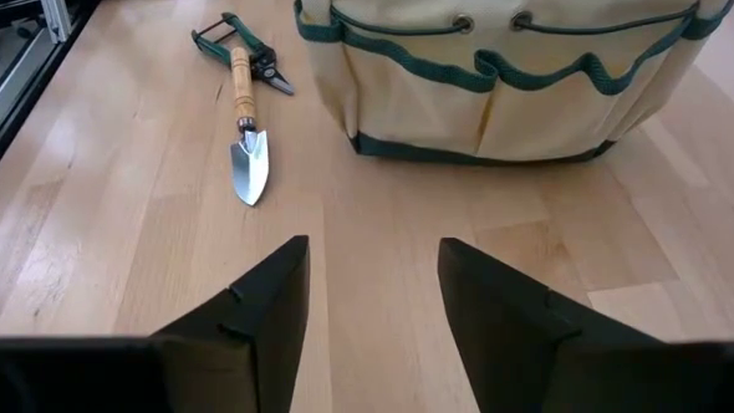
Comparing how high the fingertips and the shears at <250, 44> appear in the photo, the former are lower.
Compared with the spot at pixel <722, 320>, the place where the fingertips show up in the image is higher.
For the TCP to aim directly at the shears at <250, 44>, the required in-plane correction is 10.6 centimetres left and 5.1 centimetres up.
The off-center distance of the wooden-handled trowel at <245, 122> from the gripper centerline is 9.1 centimetres left.
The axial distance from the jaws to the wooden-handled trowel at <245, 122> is 23.5 centimetres.
